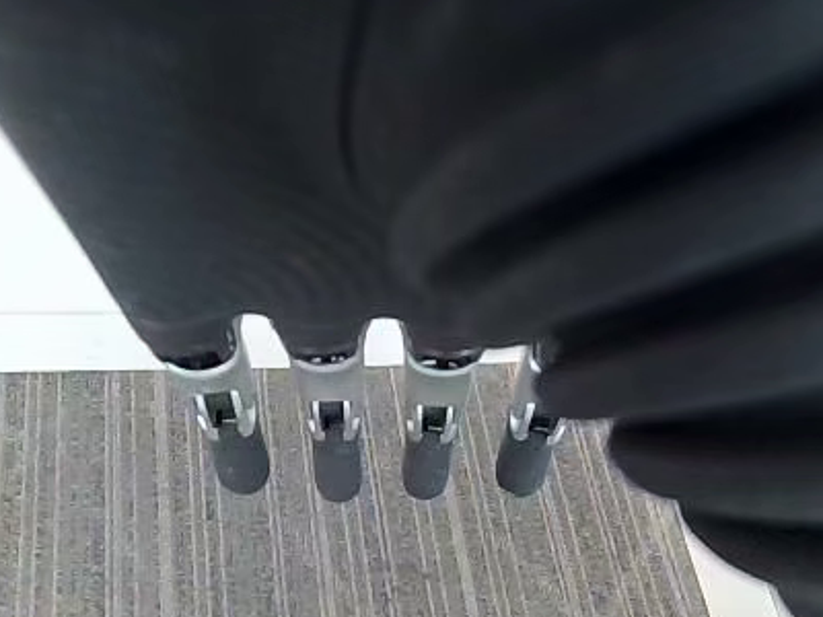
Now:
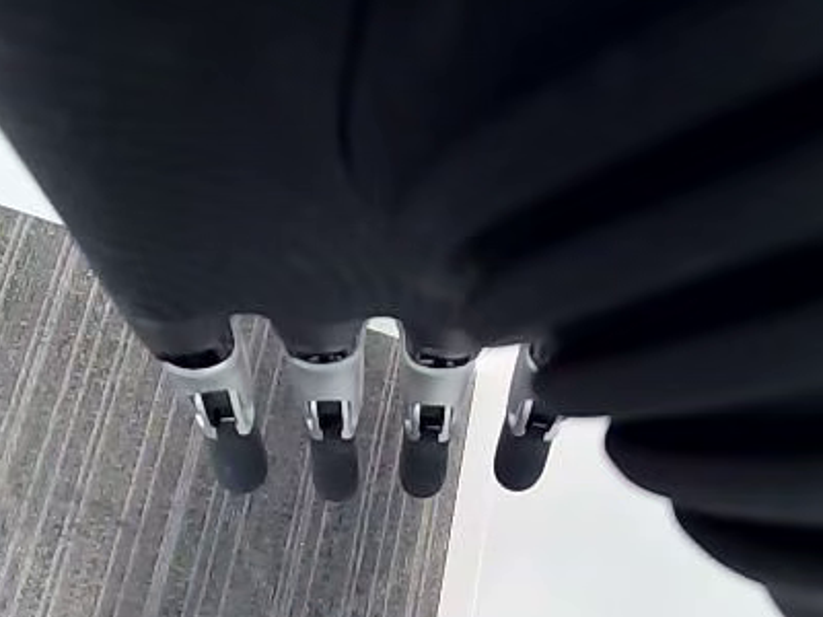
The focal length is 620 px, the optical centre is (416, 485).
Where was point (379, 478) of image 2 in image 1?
[598, 474]
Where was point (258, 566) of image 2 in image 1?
[540, 576]
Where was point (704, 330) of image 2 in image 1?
on the gripper
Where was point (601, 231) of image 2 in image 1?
on the gripper
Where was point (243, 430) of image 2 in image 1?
on the gripper
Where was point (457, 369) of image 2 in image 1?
on the gripper
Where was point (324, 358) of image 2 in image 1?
on the gripper
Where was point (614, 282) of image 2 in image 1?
on the gripper
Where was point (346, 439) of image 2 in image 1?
on the gripper
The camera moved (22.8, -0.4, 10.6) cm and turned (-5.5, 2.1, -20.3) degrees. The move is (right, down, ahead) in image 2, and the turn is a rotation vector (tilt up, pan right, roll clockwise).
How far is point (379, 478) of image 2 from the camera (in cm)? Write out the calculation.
Match in image 1: (598, 474)
Lens distortion: small
With the camera's turn undone = (598, 474) rotated by (5.5, -2.1, 20.3) degrees = (577, 475)
Shift in x = 577 − 379 = 198 px
Pixels from centre = 577 − 416 = 161 px
Depth = (focal length × move right − pixels from centre × move ahead) ÷ shift = (620 × 22.8 − 161 × 10.6) ÷ 198 = (14136 − 1706.6) ÷ 198 = 12429.4 ÷ 198 = 62.8 cm
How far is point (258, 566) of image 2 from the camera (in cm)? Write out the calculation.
Match in image 1: (540, 576)
Lens distortion: small
With the camera's turn undone = (540, 576) rotated by (5.5, -2.1, 20.3) degrees = (487, 549)
Shift in x = 487 − 258 = 229 px
Pixels from centre = 487 − 416 = 71 px
Depth = (focal length × move right − pixels from centre × move ahead) ÷ shift = (620 × 22.8 − 71 × 10.6) ÷ 229 = (14136 − 752.6) ÷ 229 = 13383.4 ÷ 229 = 58.4 cm
